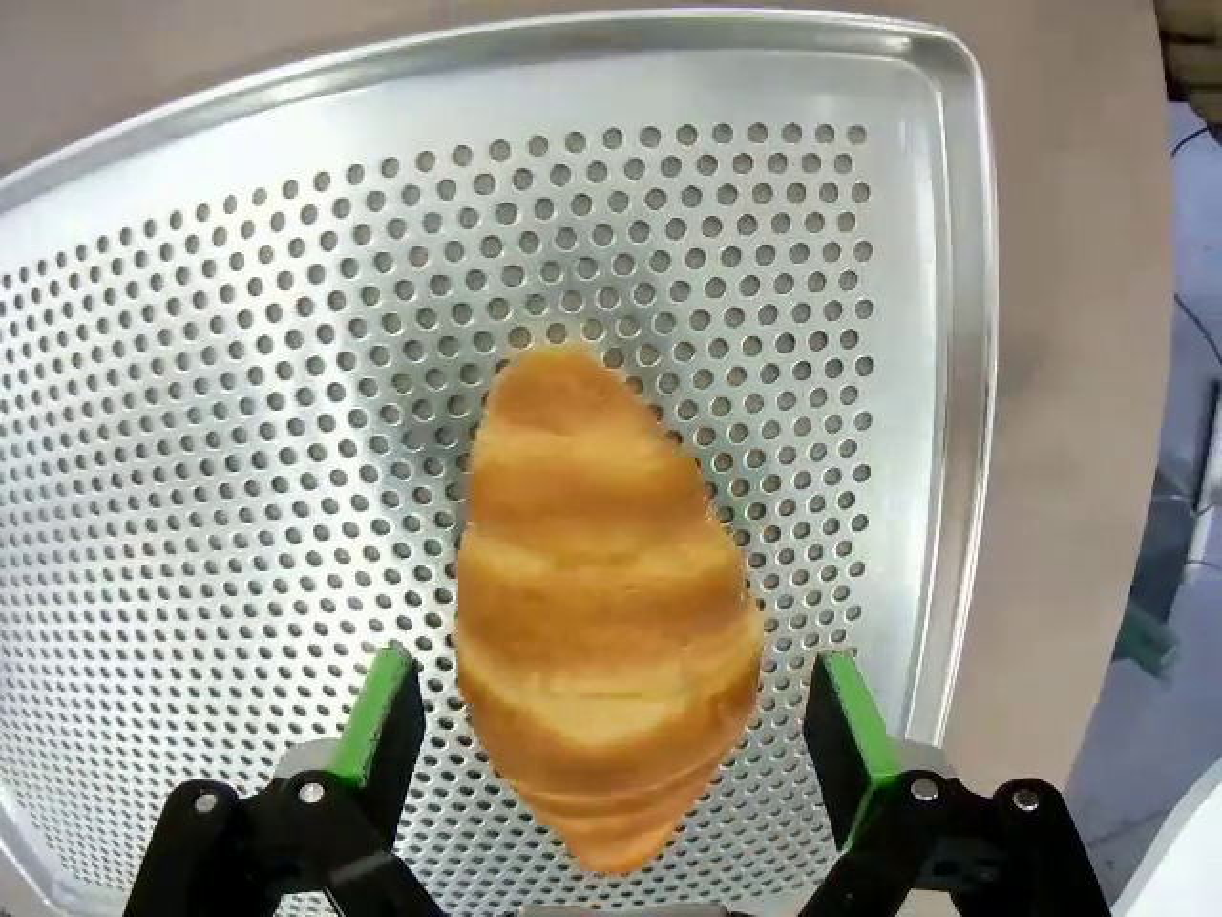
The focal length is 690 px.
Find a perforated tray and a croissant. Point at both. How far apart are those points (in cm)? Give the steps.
Perforated tray: at (193, 384), depth ≈ 14.8 cm
Croissant: at (602, 610), depth ≈ 12.6 cm
Offset across the image ≈ 11.2 cm
Depth offset = 14.8 − 12.6 = 2.2 cm
Straight-line distance = √(offset across the image² + depth offset²) = √(11.2² + 2.2²) = 11.4 cm
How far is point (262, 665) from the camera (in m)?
0.176
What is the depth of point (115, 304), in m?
0.139
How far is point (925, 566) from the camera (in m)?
0.176
